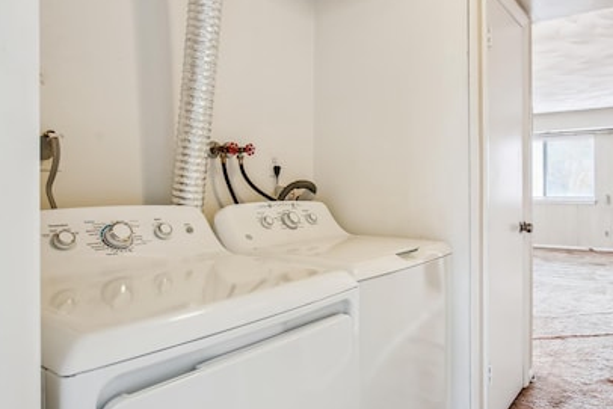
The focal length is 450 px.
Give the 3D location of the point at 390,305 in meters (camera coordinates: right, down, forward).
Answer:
(0.25, 0.29, 1.27)

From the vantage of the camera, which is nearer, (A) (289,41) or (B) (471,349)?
(B) (471,349)

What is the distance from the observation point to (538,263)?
5.94 m

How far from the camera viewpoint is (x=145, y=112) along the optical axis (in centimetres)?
160

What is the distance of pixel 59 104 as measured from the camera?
55.8 inches

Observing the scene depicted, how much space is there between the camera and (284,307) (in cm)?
90

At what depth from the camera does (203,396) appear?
75 centimetres

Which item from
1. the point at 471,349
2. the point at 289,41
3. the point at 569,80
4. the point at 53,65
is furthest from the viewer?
the point at 569,80

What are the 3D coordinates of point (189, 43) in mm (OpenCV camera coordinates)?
(-356, -510, 1458)

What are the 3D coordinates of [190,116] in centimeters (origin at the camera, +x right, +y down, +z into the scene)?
(-35, -28, 146)

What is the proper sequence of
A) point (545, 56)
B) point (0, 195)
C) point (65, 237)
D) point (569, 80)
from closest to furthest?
1. point (0, 195)
2. point (65, 237)
3. point (545, 56)
4. point (569, 80)

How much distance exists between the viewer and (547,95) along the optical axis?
5.37m

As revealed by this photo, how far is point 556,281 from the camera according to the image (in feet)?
15.7

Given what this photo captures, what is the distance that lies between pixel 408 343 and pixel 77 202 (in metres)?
1.08

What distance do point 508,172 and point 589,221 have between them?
6.01m

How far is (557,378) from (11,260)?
107 inches

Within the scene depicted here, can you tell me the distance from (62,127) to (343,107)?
3.65 feet

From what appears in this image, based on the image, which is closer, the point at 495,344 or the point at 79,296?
the point at 79,296

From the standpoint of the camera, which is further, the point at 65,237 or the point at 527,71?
the point at 527,71

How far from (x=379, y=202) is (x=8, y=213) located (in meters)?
1.52

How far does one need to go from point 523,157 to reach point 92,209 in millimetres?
2026

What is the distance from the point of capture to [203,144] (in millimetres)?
1475

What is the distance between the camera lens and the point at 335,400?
993 mm
